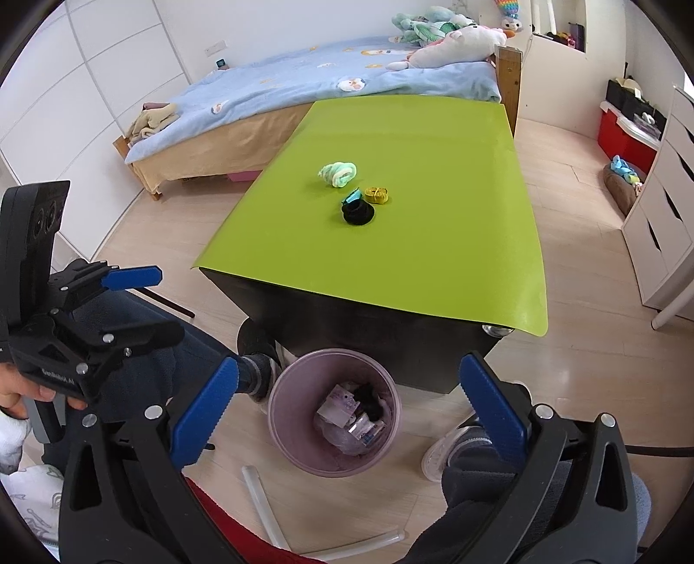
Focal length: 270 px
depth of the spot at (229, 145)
roughly 870 mm
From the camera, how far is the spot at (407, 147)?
roughly 402 mm
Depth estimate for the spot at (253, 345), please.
roughly 610 mm
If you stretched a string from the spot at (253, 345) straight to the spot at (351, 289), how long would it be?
roughly 437 mm
